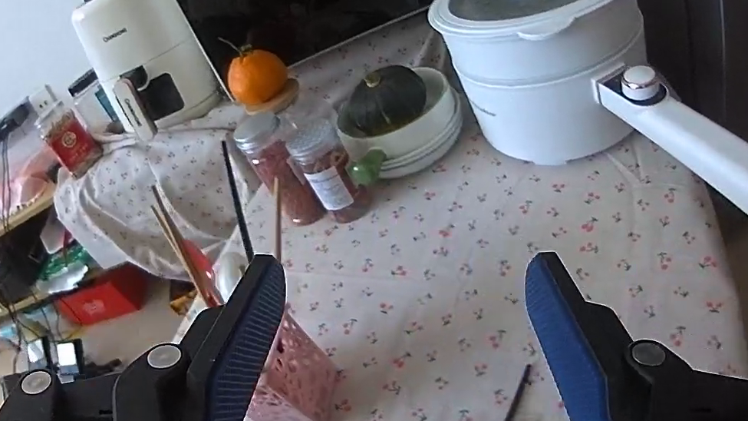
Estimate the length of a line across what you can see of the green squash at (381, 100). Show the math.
Real size ≈ 8.1 cm
Opposite edges: (368, 73), (396, 129)
Apparent size = √((396 − 368)² + (129 − 73)²) = 63 px
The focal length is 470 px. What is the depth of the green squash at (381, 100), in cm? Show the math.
Depth = focal length × real size ÷ apparent size = 470 × 8.1 ÷ 63 = 60.4 cm
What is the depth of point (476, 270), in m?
0.440
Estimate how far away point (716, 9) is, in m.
0.432
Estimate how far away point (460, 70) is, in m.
0.508
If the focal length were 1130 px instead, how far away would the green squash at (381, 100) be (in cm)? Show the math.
Depth = focal length × real size ÷ apparent size = 1130 × 8.1 ÷ 63 = 145.3 cm
